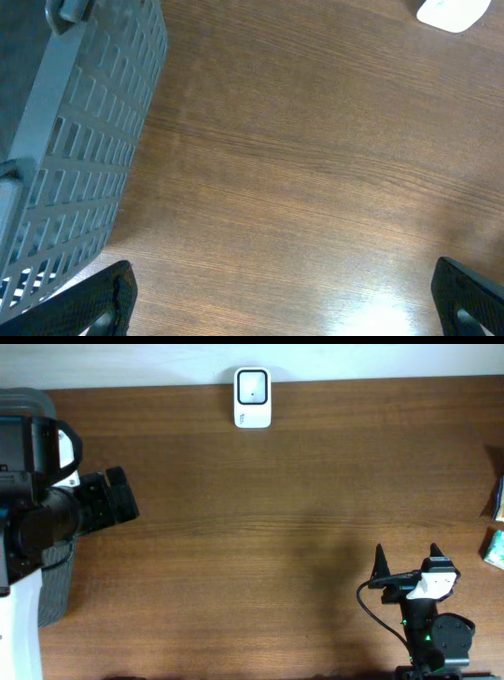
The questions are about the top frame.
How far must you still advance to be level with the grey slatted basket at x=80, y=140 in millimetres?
161 mm
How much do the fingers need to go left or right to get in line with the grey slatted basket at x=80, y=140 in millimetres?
Left: 169 mm
